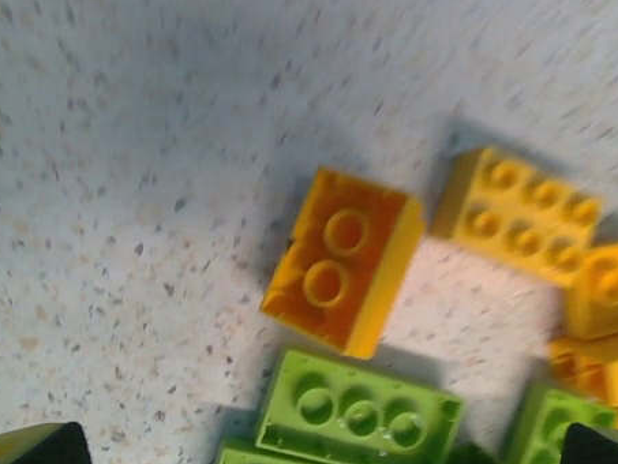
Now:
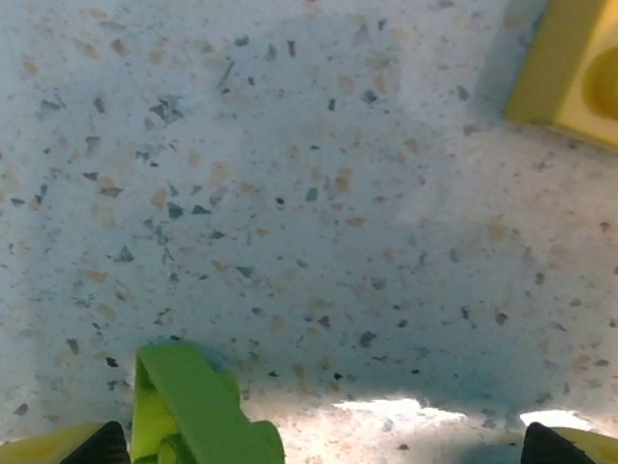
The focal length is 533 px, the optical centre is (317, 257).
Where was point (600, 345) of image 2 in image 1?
[479, 351]
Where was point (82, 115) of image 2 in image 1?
[234, 227]
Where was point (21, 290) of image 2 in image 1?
[186, 317]
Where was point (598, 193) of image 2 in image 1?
[471, 273]
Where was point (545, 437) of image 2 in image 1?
on the gripper
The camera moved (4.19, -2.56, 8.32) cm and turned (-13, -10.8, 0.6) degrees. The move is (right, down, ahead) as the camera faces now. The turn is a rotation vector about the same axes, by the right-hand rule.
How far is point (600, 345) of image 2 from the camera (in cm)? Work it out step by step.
Same point in image 1: (479, 351)
Lens distortion: small
Corrected for the turn = (479, 351) rotated by (13, 10.8, -0.6) degrees = (594, 229)
Shift in y = 229 - 345 = -116 px
Pixels from centre = 229 - 257 = -28 px
Depth = (focal length * move down - pixels from centre * move ahead) / shift = (533 * (-2.56) - (-28) * 8.32) / (-116) = (-1364.48 - (-232.96)) / (-116) = -1131.52 / (-116) = 9.8 cm
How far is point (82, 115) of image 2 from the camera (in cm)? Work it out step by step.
Same point in image 1: (234, 227)
Lens distortion: small
Corrected for the turn = (234, 227) rotated by (13, 10.8, -0.6) degrees = (333, 103)
Shift in x = 333 - 82 = 251 px
Pixels from centre = 333 - 317 = 16 px
Depth = (focal length * move right - pixels from centre * move ahead) / shift = (533 * 4.19 - 16 * 8.32) / 251 = (2233.27 - 133.12) / 251 = 2100.15 / 251 = 8.4 cm
